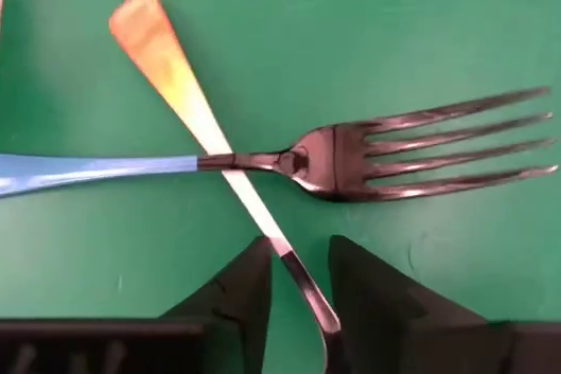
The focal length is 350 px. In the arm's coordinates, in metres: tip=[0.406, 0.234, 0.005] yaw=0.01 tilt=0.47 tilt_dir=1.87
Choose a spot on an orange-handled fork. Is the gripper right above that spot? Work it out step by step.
Orange-handled fork: at (171, 75)
Spot straight below the gripper: (302, 250)
Error right in the image ~ -0.040 m
Error up in the image ~ 0.054 m
Image right, in the arm's axes = (cos(yaw), sin(yaw)) = (cos(0.01), sin(0.01)) = (1.000, 0.010)
Image up, in the arm's axes = (-sin(yaw), cos(yaw)) = (-0.010, 1.000)
Move = error right * image right + error up * image up = -0.040 * (1.000, 0.010) + 0.054 * (-0.010, 1.000) = (-0.041, 0.054) m
Goal = tip + move = (0.406, 0.234) + (-0.041, 0.054) = (0.365, 0.288) m
Length of the move = sqrt((-0.041)**2 + 0.054**2) = 0.068 m
Lined up (within 0.02 m)? 0.068 >= 0.02, so no
